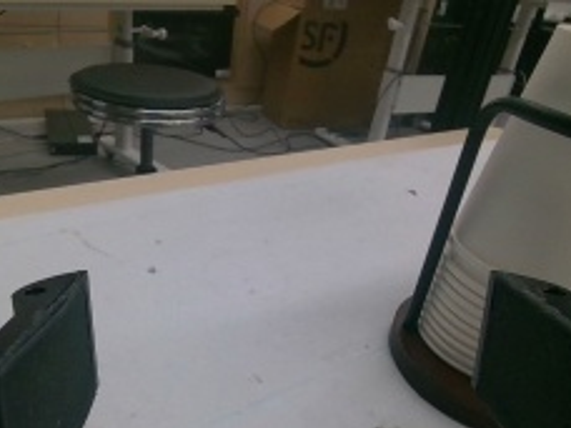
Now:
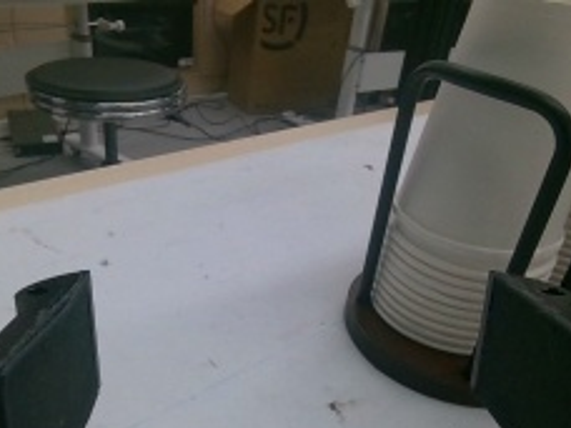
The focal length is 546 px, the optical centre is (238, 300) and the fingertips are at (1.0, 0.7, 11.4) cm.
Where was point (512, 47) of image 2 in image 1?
out of view
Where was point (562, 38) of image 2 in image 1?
out of view
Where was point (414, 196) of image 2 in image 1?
[472, 226]
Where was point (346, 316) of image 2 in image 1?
[391, 342]
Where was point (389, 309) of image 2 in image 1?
[436, 337]
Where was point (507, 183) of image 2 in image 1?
out of view
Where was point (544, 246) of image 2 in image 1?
out of view
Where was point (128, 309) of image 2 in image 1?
[175, 318]
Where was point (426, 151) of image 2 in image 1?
[489, 183]
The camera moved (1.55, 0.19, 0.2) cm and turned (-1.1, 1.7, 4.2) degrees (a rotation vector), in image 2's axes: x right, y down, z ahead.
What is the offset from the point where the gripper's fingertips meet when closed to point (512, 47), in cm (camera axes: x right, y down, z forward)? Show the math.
In image 1: out of view, so can't triangulate
Depth ≈ 18.7 cm
Right of the camera ≈ 9.5 cm
Down from the camera ≈ -8.8 cm
From the fingertips = (right, down, depth) − fingertips = (9.5, -8.8, 18.7) − (1.0, 0.7, 11.4) = (8.5, -9.5, 7.3) cm
Would closing now pinch that exact spot? no
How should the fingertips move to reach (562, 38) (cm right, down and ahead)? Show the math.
In image 1: out of view, so can't triangulate
Depth ≈ 18.0 cm
Right of the camera = (x − centre x) × depth ÷ focal length = (562 − 238) × 18.0 ÷ 546 = 10.7 cm
Down from the camera = (y − centre y) × depth ÷ focal length = (38 − 300) × 18.0 ÷ 546 = -8.6 cm
From the fingertips = (right, down, depth) − fingertips = (10.7, -8.6, 18.0) − (1.0, 0.7, 11.4) = (9.7, -9.3, 6.6) cm
Would closing now pinch that exact spot? no
